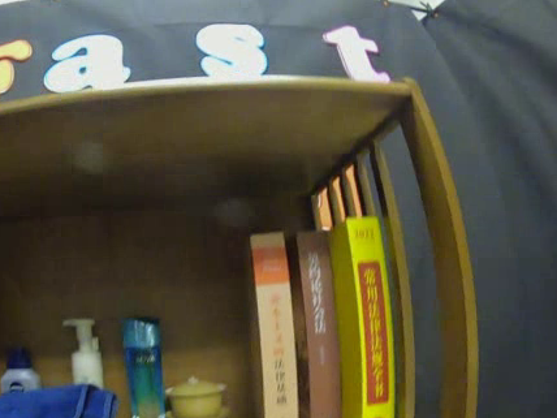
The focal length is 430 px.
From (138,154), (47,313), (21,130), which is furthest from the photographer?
(47,313)

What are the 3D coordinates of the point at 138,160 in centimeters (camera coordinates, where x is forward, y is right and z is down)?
(47.9, -15.9, -6.8)

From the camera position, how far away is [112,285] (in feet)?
1.999

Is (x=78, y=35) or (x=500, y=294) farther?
(x=78, y=35)

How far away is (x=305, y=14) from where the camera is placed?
1294mm

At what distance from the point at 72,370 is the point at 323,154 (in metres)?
0.513

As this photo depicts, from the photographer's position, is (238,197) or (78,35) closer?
(238,197)

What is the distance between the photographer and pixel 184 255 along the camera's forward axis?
25.64 inches

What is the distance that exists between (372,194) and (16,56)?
1221 millimetres

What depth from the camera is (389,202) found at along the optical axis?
0.466 meters

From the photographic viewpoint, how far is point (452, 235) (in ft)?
1.142

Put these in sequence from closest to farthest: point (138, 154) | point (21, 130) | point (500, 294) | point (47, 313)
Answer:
point (21, 130) → point (138, 154) → point (47, 313) → point (500, 294)

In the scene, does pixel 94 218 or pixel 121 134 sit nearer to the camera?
pixel 121 134

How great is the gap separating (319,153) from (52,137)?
0.309 meters

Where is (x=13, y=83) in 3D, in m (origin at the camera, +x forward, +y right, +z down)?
(1.068, -0.752, -0.480)

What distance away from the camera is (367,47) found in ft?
4.085

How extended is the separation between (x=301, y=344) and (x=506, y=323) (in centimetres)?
81.6

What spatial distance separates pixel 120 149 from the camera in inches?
17.22

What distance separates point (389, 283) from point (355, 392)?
5.56 inches

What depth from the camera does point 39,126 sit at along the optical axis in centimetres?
35.3

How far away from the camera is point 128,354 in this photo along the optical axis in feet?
1.730

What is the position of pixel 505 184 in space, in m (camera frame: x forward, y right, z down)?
(1.165, 0.700, -0.119)

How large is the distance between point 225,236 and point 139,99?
365 millimetres
